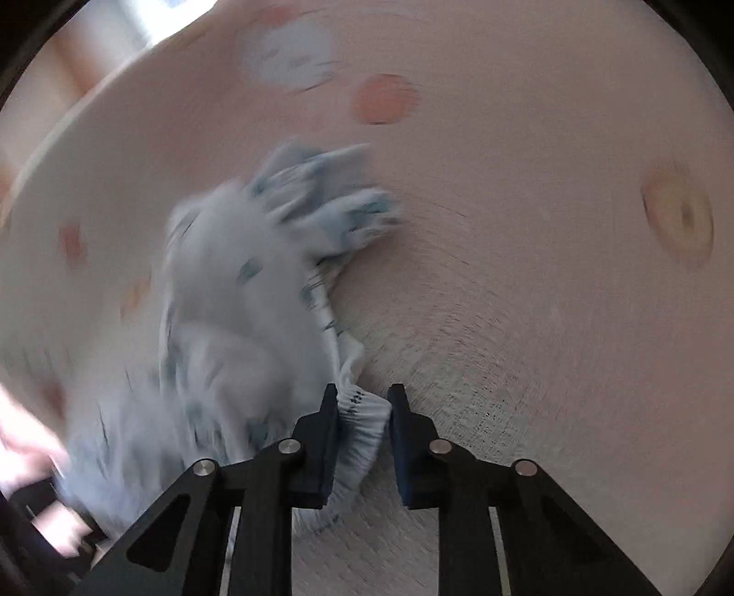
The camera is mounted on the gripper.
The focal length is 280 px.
the camera and the spot at pixel [365, 472] less than 20 cm apart?
(1) No
(2) Yes
Answer:
2
Which one is more distant from the lens: the spot at pixel [280, 332] or the spot at pixel [557, 469]?
(1) the spot at pixel [557, 469]
(2) the spot at pixel [280, 332]
Answer:
2
I'd like the distance from the camera to the spot at pixel [280, 393].
(1) 23.1 cm
(2) 11.2 cm
Answer:
2
